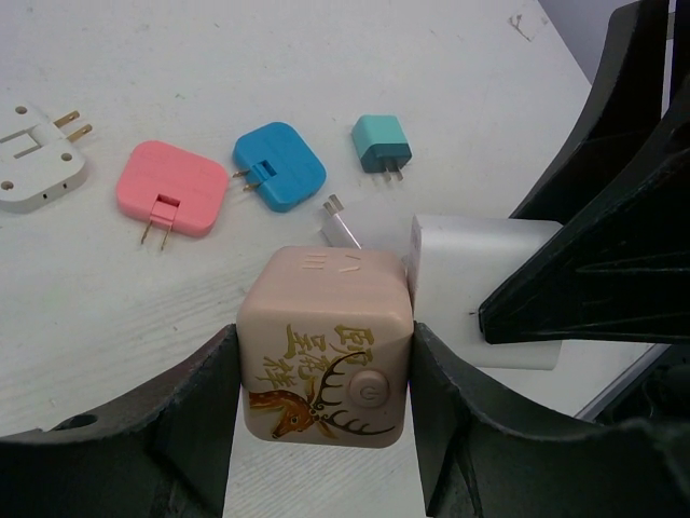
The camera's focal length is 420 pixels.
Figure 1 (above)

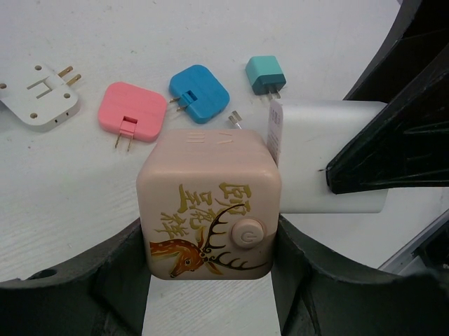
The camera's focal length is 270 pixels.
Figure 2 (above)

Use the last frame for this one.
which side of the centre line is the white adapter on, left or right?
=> Left.
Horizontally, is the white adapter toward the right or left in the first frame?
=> Left.
